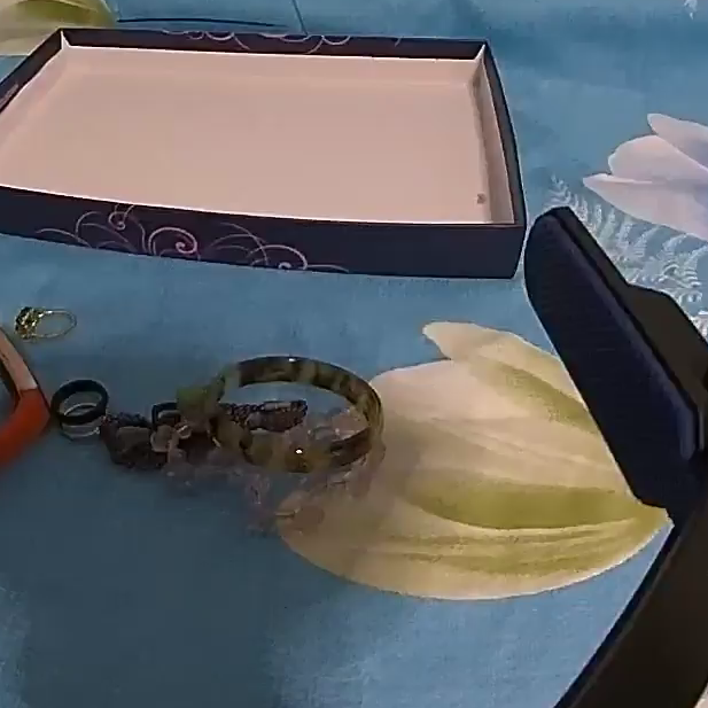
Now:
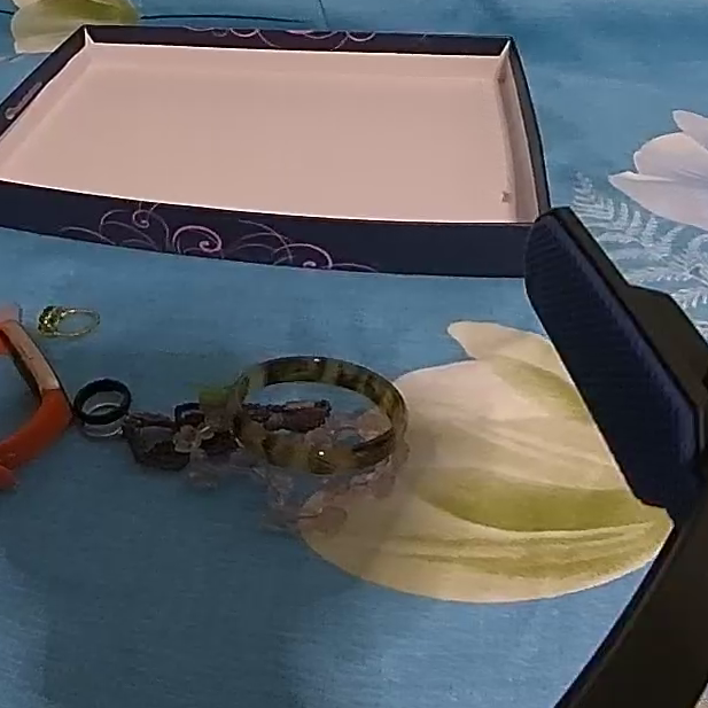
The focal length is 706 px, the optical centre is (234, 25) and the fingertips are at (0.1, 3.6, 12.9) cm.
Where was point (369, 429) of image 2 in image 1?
[345, 428]
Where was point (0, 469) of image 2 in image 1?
out of view
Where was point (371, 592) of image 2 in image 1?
[354, 592]
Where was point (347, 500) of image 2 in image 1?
[324, 500]
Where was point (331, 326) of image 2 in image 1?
[312, 329]
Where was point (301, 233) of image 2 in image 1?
[276, 234]
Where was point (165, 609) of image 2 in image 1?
[145, 605]
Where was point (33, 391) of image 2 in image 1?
[11, 392]
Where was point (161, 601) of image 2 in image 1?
[140, 597]
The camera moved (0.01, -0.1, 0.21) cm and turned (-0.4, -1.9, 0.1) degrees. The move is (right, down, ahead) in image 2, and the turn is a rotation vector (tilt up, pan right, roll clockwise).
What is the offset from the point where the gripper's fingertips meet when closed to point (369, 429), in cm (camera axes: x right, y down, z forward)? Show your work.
Same point in image 1: (345, 428)
Lens distortion: too large to triangulate
Depth ≈ 21.8 cm
Right of the camera ≈ 4.8 cm
Down from the camera ≈ 14.3 cm
From the fingertips = (right, down, depth) − fingertips = (4.8, 14.3, 21.8) − (0.1, 3.6, 12.9) = (4.7, 10.7, 8.9) cm
Would closing now pinch that exact spot? no
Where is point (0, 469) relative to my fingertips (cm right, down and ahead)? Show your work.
Same point in image 1: out of view, so can't triangulate
Depth ≈ 19.5 cm
Right of the camera ≈ -7.9 cm
Down from the camera ≈ 15.0 cm
From the fingertips = (right, down, depth) − fingertips = (-7.9, 15.0, 19.5) − (0.1, 3.6, 12.9) = (-8.0, 11.4, 6.6) cm
Would closing now pinch that exact spot? no
